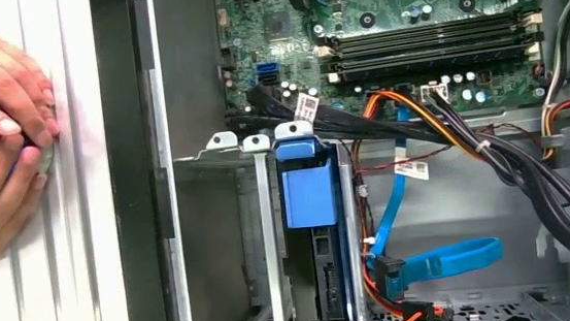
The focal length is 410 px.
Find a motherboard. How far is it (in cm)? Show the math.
Pixel: (333, 14)
Opposite edges: (217, 21), (540, 18)
Size in the image = sqrt((540 - 217)^2 + (21 - 18)^2) = 323 px
Physical size: about 24.3 cm
Distance from the camera = focal length * physical size / size in the image = 410 * 24.3 / 323 = 30.8 cm
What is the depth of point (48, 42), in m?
0.38
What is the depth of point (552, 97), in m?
0.29
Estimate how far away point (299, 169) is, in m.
0.19
